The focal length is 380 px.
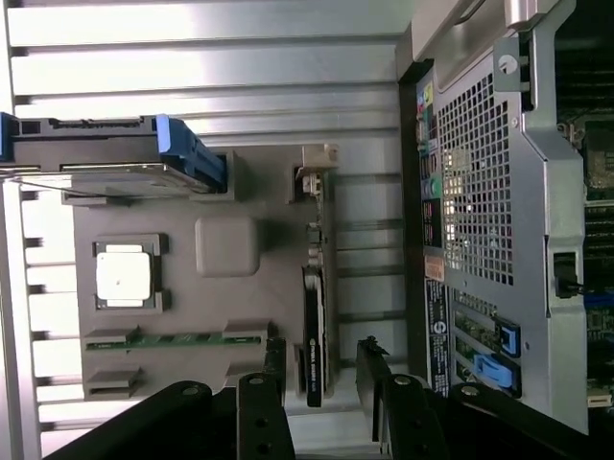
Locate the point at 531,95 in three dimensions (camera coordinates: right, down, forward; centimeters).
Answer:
(10.5, -6.5, 17.4)

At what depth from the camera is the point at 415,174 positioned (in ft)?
1.011

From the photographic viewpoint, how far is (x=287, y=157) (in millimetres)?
317

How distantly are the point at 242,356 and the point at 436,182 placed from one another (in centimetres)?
20.9

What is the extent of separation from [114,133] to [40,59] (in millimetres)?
230

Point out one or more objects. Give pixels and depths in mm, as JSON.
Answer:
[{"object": "gpu", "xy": [317, 287], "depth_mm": 245}]

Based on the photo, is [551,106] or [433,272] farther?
[433,272]

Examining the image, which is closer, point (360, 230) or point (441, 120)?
point (441, 120)

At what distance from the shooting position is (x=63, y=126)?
0.537ft

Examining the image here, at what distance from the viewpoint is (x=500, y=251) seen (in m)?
0.196

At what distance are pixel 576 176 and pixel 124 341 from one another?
1.012 feet

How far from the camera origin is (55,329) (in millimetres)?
323

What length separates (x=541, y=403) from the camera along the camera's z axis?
0.548 ft

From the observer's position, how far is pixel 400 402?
3.66 inches

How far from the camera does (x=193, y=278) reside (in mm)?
317

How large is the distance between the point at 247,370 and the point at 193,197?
151 mm

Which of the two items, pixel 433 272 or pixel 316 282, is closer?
pixel 316 282

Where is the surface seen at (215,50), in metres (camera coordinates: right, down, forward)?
(-0.077, -0.156, 0.318)
